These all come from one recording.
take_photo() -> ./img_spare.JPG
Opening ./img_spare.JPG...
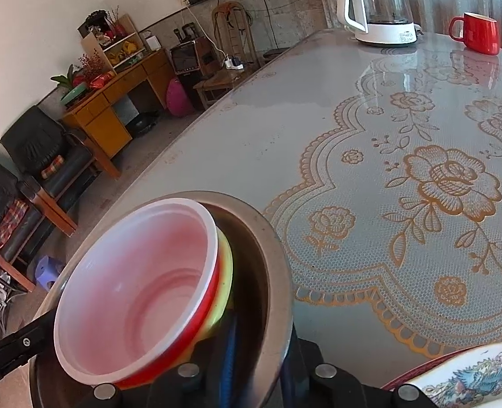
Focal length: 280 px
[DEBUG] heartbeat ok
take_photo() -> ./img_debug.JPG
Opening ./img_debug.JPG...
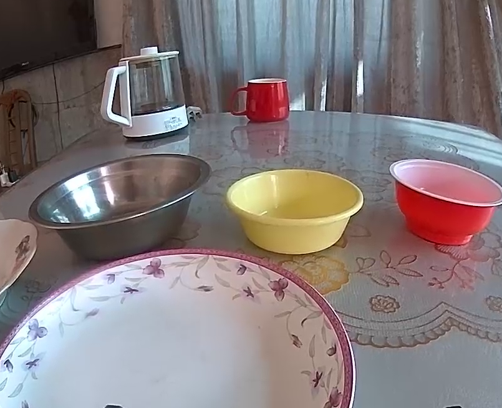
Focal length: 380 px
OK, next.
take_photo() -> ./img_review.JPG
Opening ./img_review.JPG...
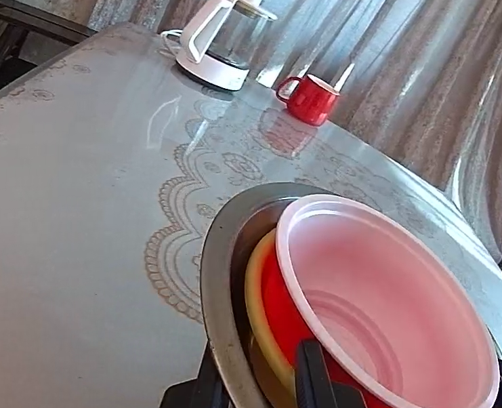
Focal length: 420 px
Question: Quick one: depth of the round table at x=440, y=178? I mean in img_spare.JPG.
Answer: Around 18.5 cm.

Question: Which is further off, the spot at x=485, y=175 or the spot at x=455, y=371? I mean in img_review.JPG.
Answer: The spot at x=485, y=175 is deeper.

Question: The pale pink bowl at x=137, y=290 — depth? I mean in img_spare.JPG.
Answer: I'd estimate 16.8 cm.

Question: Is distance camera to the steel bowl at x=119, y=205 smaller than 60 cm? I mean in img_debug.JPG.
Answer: Yes

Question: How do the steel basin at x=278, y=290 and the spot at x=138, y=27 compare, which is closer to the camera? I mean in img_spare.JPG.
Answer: I'd say the steel basin at x=278, y=290.

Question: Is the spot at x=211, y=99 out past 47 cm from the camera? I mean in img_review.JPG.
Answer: Yes

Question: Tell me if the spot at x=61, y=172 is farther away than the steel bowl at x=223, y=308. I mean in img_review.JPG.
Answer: Yes

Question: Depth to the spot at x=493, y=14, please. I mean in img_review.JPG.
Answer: Estimated at 164.8 cm.

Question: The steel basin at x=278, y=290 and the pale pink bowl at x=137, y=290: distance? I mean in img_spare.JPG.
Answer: Straight line: 11.3 cm.

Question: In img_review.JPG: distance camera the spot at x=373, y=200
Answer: The spot at x=373, y=200 sits about 68.1 cm away.

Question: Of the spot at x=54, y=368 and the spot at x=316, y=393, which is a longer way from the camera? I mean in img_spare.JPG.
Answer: The spot at x=54, y=368 is deeper.

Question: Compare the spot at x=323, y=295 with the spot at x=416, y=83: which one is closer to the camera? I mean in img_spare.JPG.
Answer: Should be the spot at x=323, y=295.

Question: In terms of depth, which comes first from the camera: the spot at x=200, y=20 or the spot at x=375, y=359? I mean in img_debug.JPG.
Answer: Looks like the spot at x=375, y=359.

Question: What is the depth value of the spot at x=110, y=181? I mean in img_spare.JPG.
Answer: 228.5 cm, roughly.

